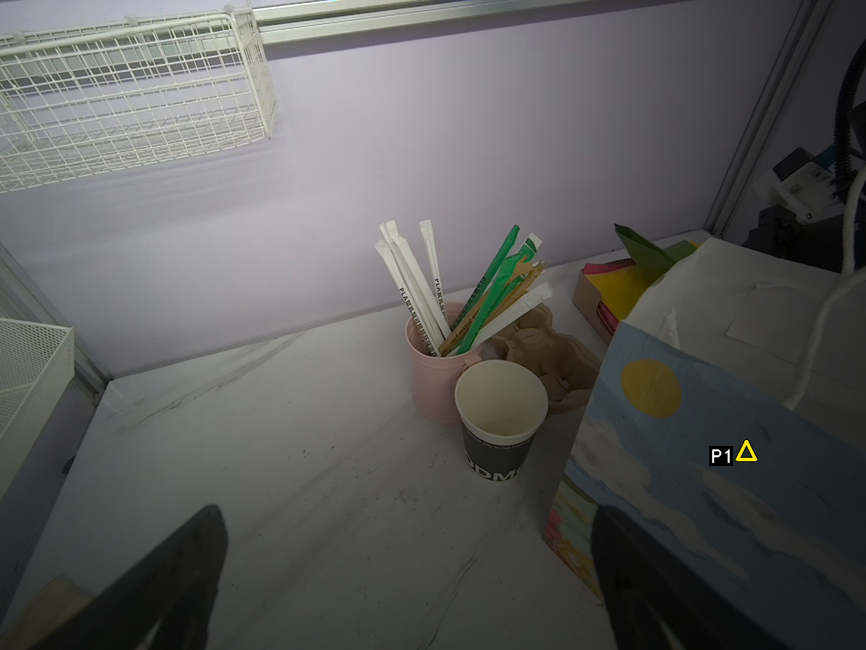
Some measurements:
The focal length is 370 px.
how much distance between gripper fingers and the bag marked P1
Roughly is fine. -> 164 mm.
